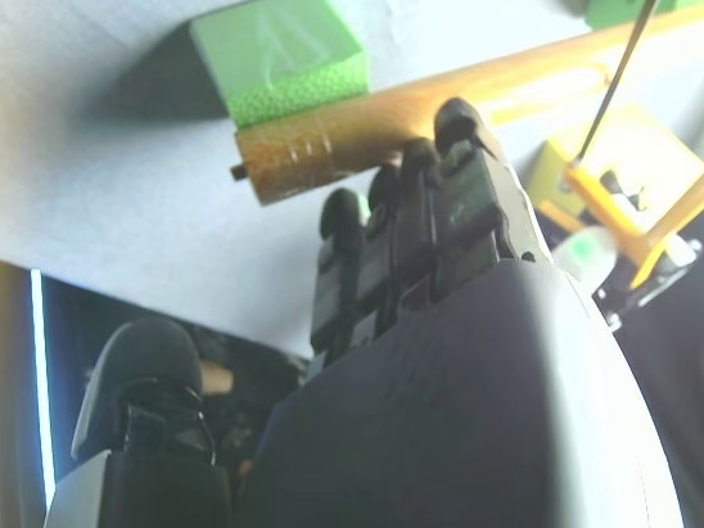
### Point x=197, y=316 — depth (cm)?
39.3

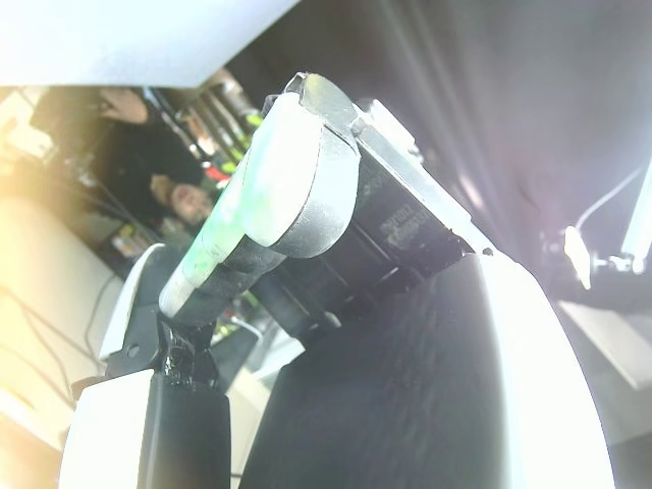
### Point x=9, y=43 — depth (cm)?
24.6

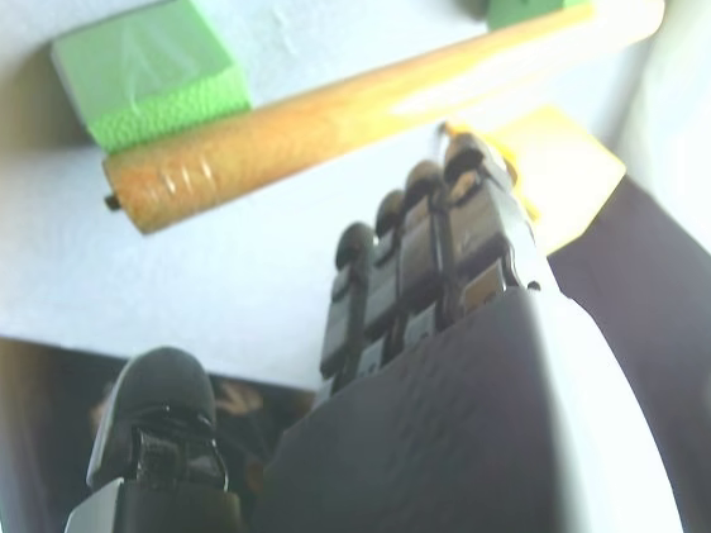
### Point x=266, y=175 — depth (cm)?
16.6

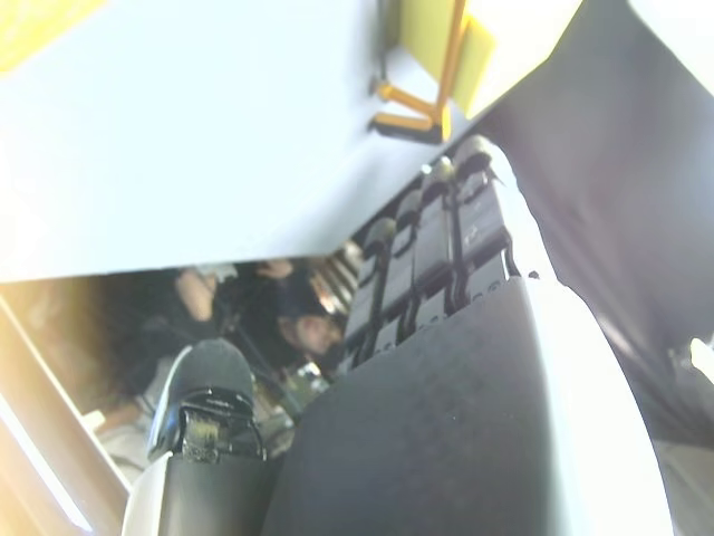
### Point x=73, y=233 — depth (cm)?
26.9

